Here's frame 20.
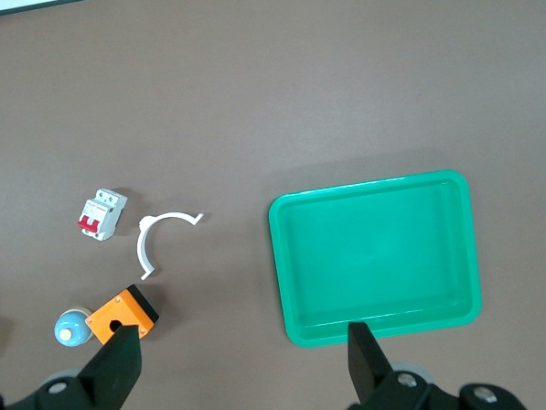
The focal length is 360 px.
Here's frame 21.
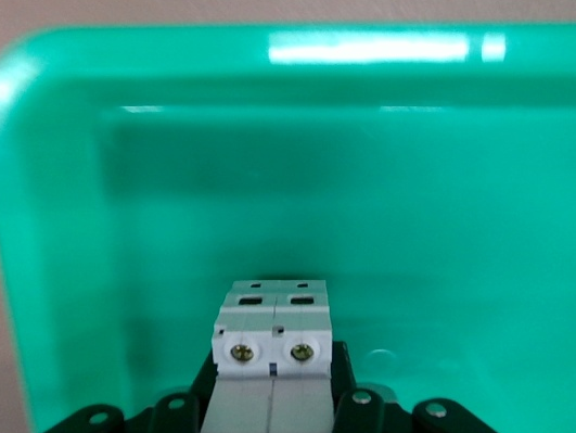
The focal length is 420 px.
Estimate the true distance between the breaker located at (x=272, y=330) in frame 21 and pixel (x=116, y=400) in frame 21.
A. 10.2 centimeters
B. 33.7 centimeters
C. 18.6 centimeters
A
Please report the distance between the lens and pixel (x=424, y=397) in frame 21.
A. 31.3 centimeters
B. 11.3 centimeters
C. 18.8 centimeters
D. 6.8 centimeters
C
